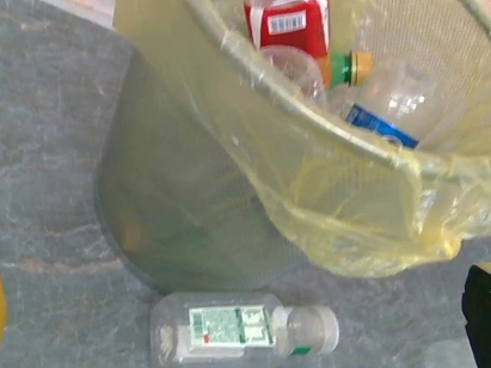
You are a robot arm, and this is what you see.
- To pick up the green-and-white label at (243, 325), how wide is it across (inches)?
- About 1.1 inches across.
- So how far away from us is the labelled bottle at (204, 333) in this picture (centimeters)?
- It's about 34.8 centimeters away.
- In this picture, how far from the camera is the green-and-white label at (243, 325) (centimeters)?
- 36.5 centimeters, roughly.
